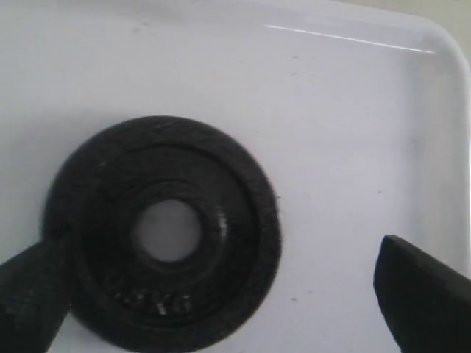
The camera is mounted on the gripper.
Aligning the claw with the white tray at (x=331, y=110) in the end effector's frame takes 0.05 m to the right and 0.03 m up.
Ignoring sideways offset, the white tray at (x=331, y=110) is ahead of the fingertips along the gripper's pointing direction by 0.06 m.
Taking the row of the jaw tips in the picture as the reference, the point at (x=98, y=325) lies below it.
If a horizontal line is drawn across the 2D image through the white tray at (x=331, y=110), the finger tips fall below it.
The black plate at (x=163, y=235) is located 0.04 m from the end effector's fingertips.
